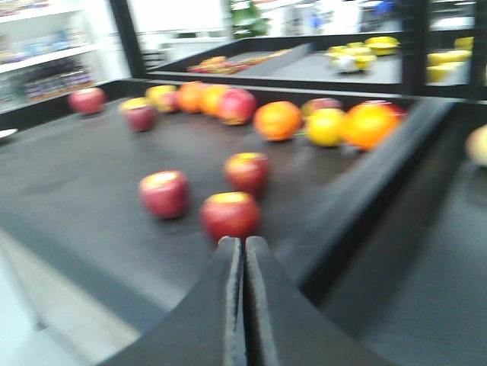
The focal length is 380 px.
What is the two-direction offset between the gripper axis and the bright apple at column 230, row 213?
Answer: left: 1.0 centimetres; down: 16.8 centimetres
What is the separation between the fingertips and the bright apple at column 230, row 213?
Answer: 39.7 centimetres
